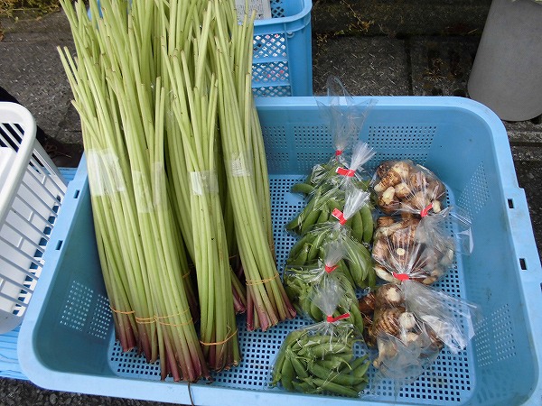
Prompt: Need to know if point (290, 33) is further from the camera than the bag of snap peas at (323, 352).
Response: yep

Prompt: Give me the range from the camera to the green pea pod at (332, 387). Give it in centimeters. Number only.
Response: 94.9

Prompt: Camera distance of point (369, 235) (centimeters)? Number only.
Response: 108.7

